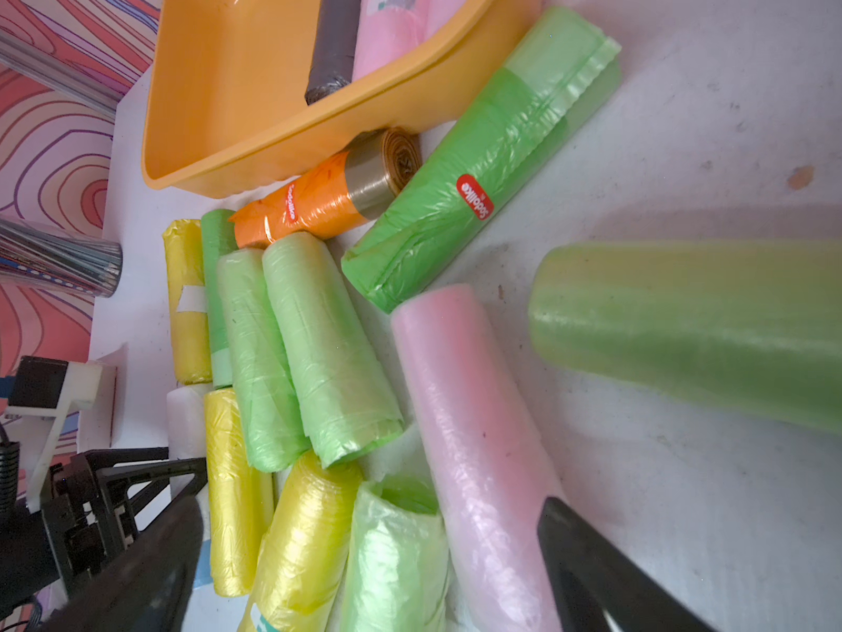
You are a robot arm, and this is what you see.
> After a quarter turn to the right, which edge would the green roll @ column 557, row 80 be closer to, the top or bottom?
bottom
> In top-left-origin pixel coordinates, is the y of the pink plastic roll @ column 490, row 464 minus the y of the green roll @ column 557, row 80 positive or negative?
positive
